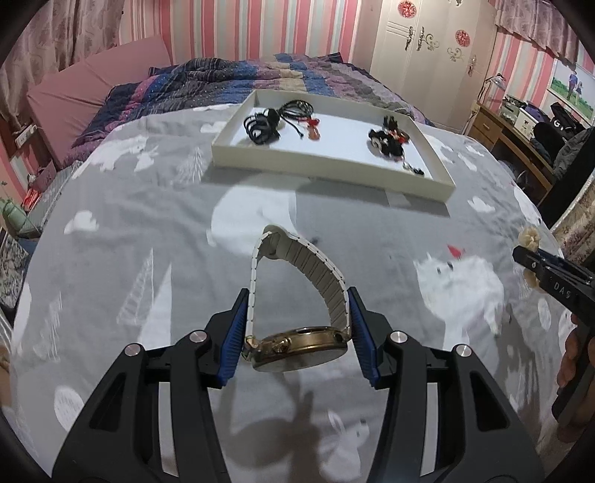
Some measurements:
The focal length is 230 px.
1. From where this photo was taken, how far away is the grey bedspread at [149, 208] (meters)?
0.226 meters
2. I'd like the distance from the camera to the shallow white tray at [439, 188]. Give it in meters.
0.266 meters
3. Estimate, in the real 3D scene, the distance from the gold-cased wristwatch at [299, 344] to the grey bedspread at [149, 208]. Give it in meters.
0.237 meters
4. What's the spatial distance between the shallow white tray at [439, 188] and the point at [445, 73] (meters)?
2.731 meters
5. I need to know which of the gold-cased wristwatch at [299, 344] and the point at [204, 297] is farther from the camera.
The point at [204, 297]
